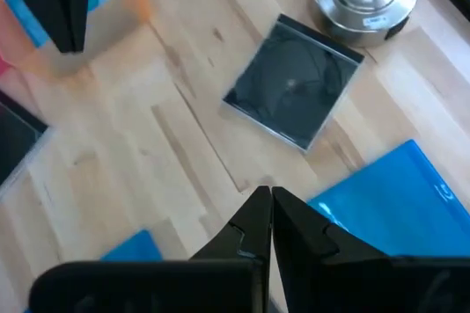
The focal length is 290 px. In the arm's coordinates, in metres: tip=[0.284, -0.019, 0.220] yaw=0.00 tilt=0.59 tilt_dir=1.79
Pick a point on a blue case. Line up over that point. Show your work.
Blue case: at (393, 204)
Where the gripper would land: (285, 210)
Gap right in the picture ≈ 0.120 m
Gap up in the picture ≈ 0.007 m
Picture right, in the arm's axes = (cos(yaw), sin(yaw)) = (cos(0.00), sin(0.00)) = (1.000, 0.000)
Picture up, in the arm's axes = (-sin(yaw), cos(yaw)) = (0.000, 1.000)
Move = gap right × picture right + gap up × picture up = 0.120 × (1.000, 0.000) + 0.007 × (0.000, 1.000) = (0.120, 0.007) m
Goal = tip + move = (0.284, -0.019) + (0.120, 0.007) = (0.404, -0.012) m
Distance to move = √(0.120² + 0.007²) = 0.120 m
Lined up before the move (within 0.02 m)? 0.120 ≥ 0.02, so no
